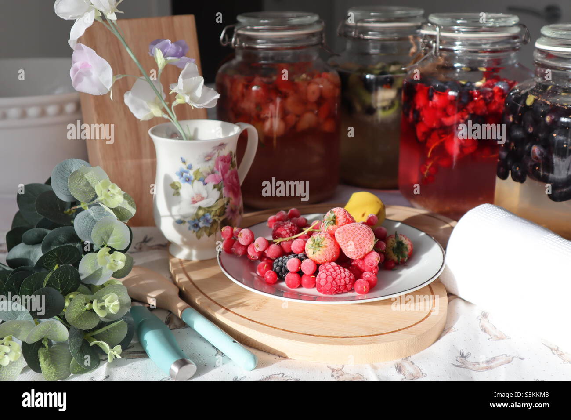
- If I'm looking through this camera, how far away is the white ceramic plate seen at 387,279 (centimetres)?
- 80.4 cm.
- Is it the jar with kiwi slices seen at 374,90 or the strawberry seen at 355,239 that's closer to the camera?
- The strawberry.
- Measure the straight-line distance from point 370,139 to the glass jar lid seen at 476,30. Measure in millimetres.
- 202 mm.
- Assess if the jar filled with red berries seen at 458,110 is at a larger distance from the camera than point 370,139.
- No.
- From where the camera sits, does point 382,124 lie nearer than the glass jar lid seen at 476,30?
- No.
